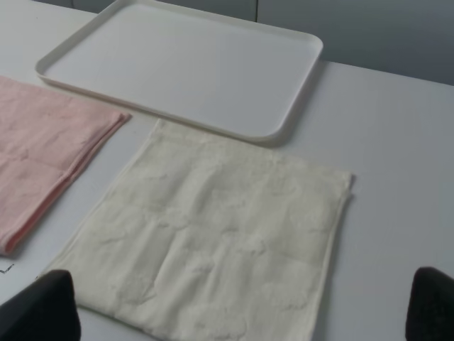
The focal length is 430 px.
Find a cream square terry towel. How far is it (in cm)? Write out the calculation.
Pixel: (213, 234)
Opposite edges: (95, 211), (325, 275)
Size in pixels = √((325 - 95)² + (275 - 211)²) = 239 px
Actual size ≈ 24.0 cm
Distance = focal length · actual size / size in pixels = 430 · 24.0 / 239 = 43.2 cm
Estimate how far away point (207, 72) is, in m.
0.607
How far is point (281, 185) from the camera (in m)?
0.477
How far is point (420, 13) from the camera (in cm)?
63.1
